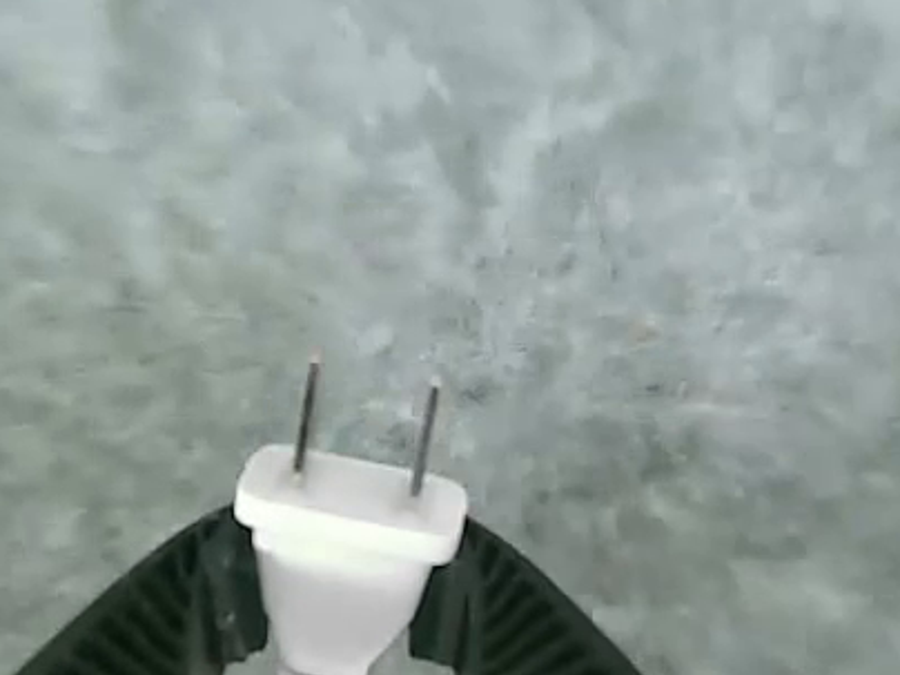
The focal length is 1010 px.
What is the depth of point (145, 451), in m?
0.188
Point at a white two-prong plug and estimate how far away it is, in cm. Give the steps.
Location: (350, 531)
Opposite edges: (236, 502), (418, 602)
Size in the image = √((418 - 236)² + (602 - 502)²) = 208 px
Physical size ≈ 2.5 cm
Depth = focal length × physical size / size in the image = 1010 × 2.5 / 208 = 12.1 cm
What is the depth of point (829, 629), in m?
0.208
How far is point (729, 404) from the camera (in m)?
0.181
